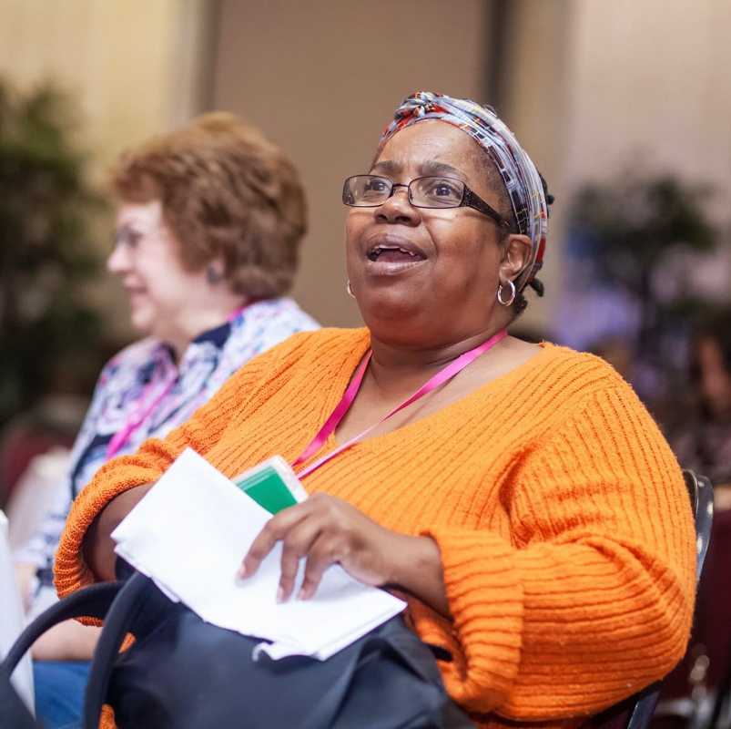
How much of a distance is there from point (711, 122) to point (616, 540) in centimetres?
1156

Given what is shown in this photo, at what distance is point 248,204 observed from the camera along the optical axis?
2.95 metres

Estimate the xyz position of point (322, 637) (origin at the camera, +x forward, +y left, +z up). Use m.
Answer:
(1.38, 0.05, -0.31)

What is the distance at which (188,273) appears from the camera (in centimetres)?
296

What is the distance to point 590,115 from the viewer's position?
1147 centimetres

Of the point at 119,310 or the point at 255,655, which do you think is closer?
the point at 255,655

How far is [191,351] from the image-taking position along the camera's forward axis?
287cm

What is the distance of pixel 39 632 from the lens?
1.46 meters

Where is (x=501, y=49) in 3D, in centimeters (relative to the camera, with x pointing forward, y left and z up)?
(830, -93, 217)

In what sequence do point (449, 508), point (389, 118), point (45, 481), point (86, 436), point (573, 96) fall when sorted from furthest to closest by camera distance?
point (573, 96) > point (389, 118) > point (45, 481) > point (86, 436) > point (449, 508)

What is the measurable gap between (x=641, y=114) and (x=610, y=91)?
2.20 ft

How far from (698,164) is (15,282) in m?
6.84

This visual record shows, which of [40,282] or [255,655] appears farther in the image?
[40,282]

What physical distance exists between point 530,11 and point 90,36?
4056mm

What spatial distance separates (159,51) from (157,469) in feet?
28.9

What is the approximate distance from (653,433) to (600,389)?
0.33 feet

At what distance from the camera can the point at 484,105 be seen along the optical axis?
6.44ft

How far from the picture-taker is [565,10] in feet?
31.1

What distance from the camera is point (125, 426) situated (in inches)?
112

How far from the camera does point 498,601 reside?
55.9 inches

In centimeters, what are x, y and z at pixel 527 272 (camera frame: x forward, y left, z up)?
(194, -26, 15)

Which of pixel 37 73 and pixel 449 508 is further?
pixel 37 73

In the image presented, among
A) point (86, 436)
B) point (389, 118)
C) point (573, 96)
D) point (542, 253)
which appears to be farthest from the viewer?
point (573, 96)
